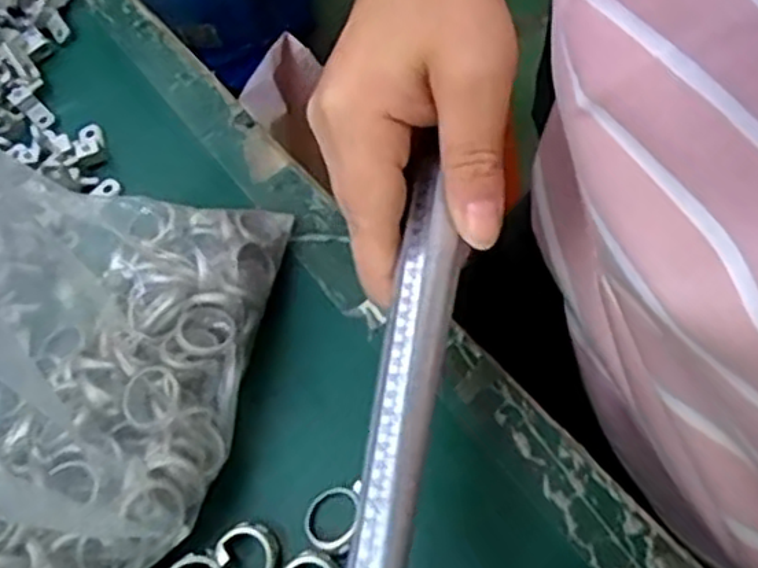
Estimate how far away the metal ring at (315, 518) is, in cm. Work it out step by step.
Opposite edges: (334, 486), (334, 554)
Real size: about 2.3 cm
Apparent size = 554 - 486 = 68 px
Focal length: about 820 px
Distance = focal length * real size / apparent size = 820 * 2.3 / 68 = 27.7 cm
